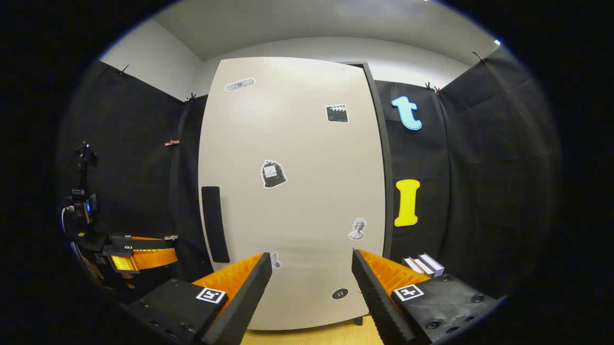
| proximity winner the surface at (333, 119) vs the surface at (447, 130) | surface at (333, 119) |
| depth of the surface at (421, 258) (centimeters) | 45.4 |
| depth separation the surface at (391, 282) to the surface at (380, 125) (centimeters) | 26.5 |
